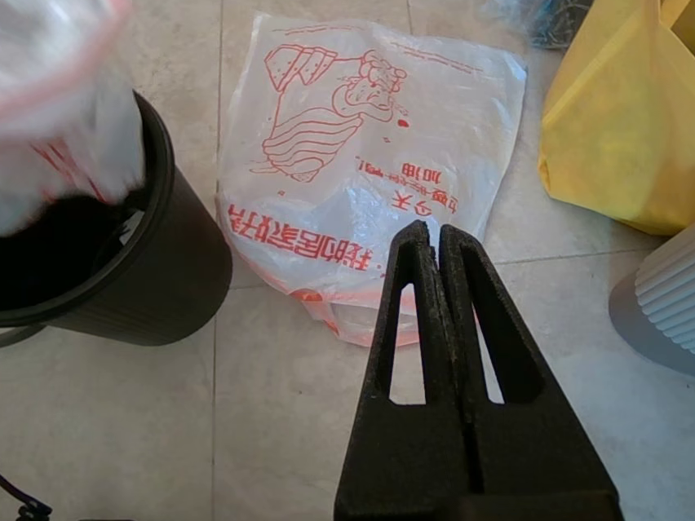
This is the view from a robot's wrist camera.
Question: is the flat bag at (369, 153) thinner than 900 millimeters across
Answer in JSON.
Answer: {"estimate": true}

